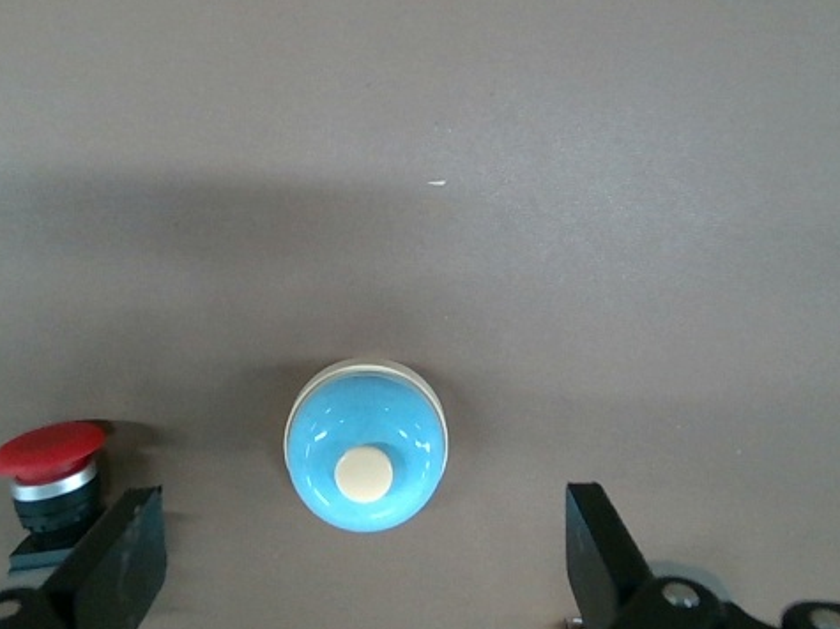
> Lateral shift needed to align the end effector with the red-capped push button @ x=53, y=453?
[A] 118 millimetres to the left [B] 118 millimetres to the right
A
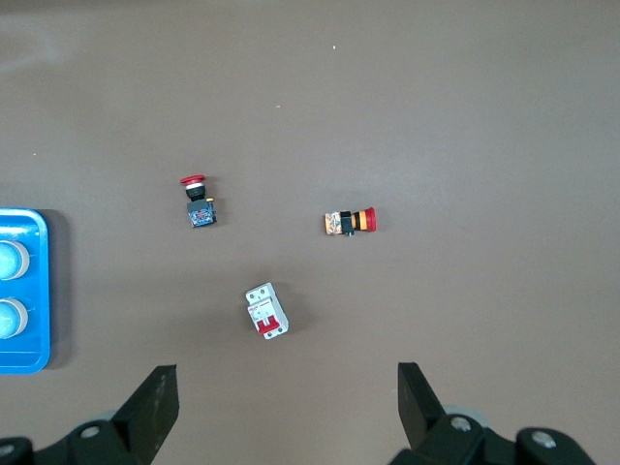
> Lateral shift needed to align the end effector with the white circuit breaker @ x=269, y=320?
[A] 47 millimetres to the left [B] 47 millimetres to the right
A
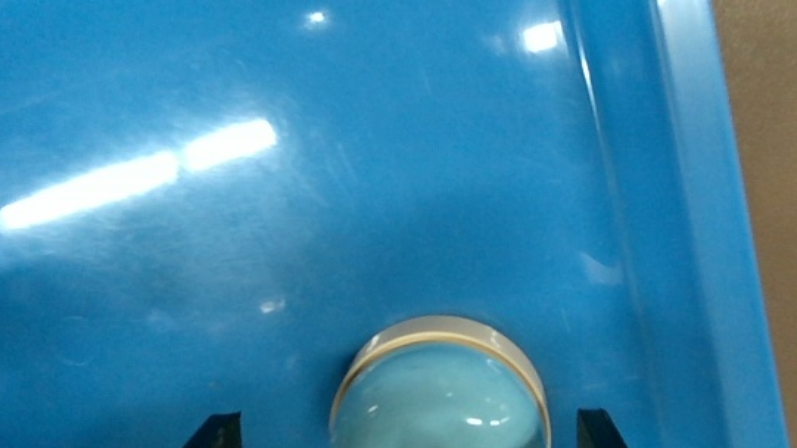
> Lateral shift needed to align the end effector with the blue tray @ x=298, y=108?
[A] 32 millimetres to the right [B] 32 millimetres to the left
B
